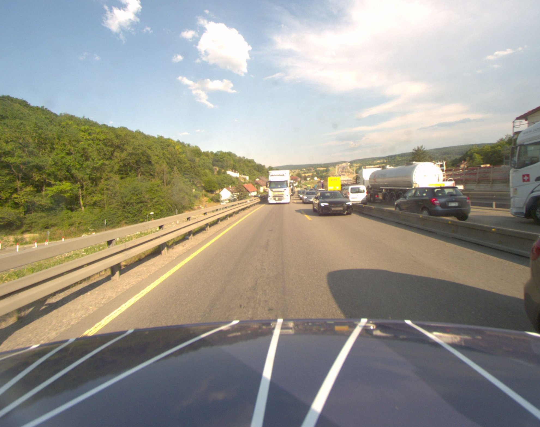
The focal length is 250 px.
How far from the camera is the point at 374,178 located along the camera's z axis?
2349 cm

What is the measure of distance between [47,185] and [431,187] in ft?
263

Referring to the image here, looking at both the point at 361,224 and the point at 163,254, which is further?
the point at 361,224

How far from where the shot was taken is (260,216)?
53.6 feet

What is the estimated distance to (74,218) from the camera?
2198 inches

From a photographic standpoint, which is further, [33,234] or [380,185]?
[33,234]

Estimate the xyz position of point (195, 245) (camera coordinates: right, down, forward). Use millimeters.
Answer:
(-2384, 1021, 8363)

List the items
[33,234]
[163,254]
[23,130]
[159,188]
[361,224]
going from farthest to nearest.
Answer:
1. [159,188]
2. [33,234]
3. [23,130]
4. [361,224]
5. [163,254]

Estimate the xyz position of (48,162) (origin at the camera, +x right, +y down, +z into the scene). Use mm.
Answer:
(-48382, -11324, 56285)

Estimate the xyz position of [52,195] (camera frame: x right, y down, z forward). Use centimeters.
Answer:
(-4349, -389, 5194)

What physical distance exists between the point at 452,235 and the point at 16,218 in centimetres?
6359

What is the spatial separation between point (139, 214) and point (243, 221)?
195 ft

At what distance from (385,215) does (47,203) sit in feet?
224

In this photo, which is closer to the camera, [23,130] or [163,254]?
[163,254]

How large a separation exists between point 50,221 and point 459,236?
218ft

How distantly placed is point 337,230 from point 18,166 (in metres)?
70.9

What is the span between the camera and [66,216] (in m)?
55.3

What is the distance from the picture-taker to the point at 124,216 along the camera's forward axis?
6365cm

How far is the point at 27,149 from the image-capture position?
162ft

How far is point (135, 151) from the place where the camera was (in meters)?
77.2

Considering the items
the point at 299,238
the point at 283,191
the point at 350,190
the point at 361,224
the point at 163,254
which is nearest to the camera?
the point at 163,254

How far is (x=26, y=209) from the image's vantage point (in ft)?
167

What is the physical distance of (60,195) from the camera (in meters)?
58.3
